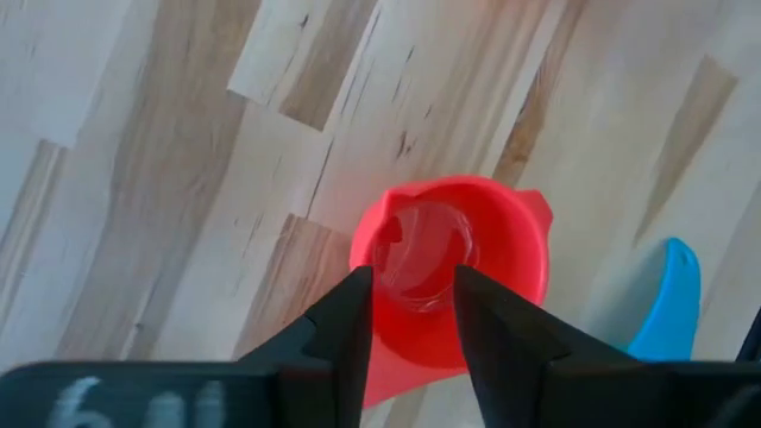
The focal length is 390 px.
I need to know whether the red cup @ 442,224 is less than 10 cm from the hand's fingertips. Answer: Yes.
